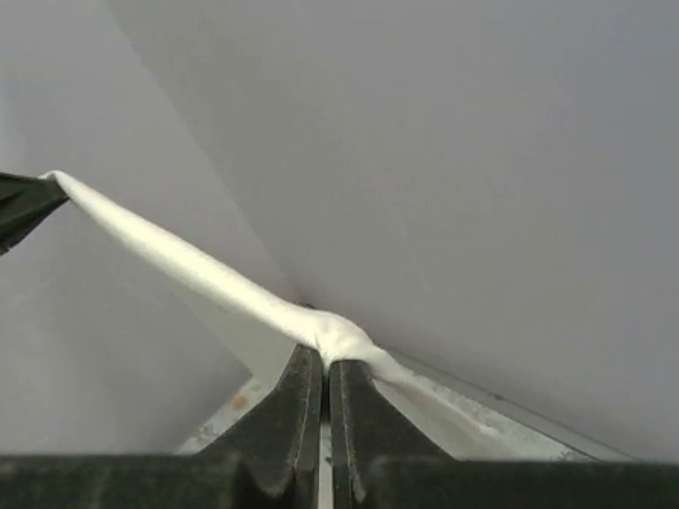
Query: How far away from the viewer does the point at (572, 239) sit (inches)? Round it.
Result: 19
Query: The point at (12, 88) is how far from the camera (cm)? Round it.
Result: 76
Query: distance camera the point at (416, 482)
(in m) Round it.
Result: 0.03
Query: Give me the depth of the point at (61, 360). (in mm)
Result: 851
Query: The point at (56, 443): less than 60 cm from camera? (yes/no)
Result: No
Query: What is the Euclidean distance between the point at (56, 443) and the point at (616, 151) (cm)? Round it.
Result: 84
